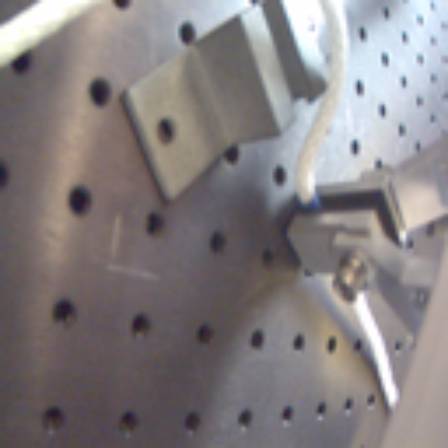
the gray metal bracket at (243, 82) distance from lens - 4.2 inches
